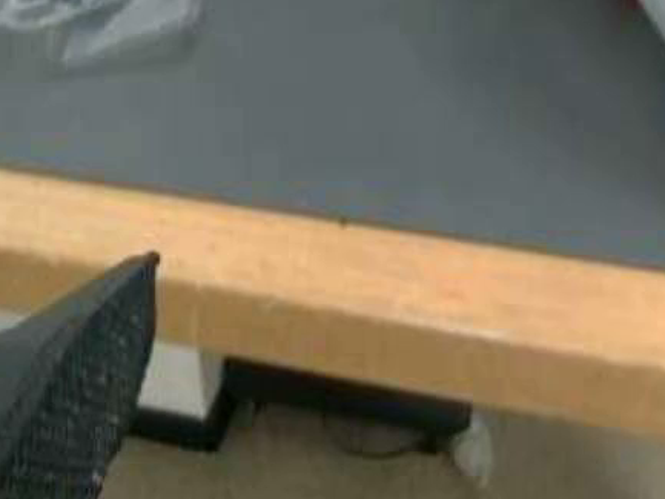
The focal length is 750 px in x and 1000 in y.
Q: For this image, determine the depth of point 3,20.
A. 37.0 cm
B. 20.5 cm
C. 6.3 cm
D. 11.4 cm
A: A
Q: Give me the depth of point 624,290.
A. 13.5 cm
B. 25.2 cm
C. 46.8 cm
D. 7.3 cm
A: B
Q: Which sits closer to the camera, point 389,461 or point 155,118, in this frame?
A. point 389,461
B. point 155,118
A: B
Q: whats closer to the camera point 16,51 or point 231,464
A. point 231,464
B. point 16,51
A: B
